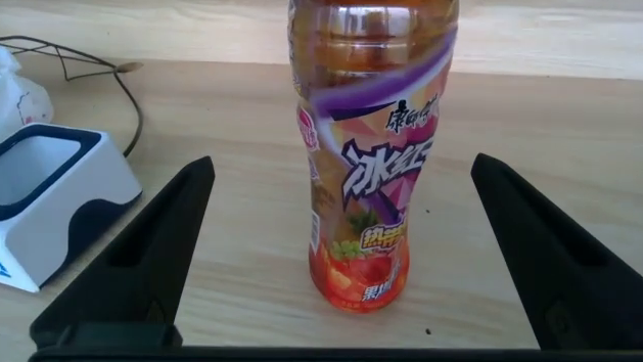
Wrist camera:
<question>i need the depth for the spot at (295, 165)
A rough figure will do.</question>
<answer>about 33 centimetres</answer>
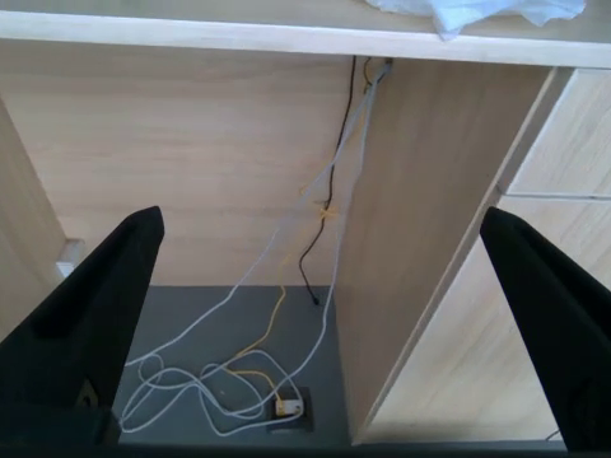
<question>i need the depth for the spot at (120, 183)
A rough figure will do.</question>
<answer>about 100 centimetres</answer>
